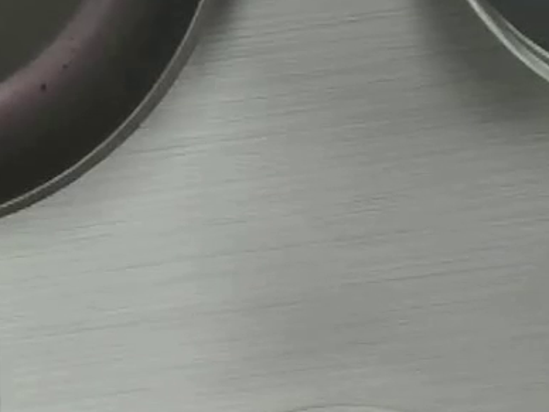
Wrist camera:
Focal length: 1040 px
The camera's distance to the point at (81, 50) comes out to 48.1cm.
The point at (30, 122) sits 48.2cm from the camera.
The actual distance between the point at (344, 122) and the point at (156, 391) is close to 18.3cm.
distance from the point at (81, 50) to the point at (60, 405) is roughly 21.0cm
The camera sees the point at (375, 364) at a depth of 59.4cm.
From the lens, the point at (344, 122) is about 52.7cm away.
